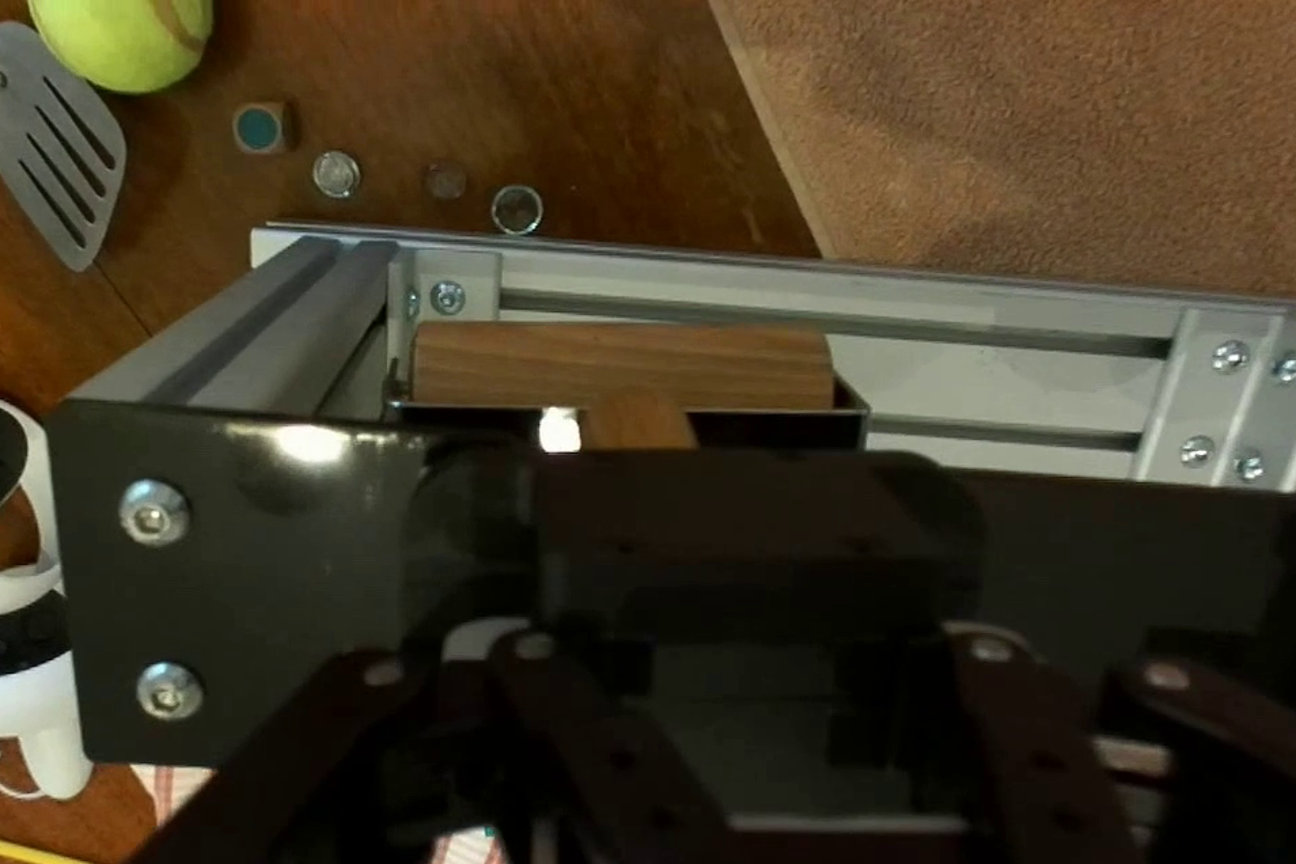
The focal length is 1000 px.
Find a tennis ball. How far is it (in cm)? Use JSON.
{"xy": [128, 42], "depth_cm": 35.3}
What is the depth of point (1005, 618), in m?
0.195
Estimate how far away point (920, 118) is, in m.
0.407
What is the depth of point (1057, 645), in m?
0.197
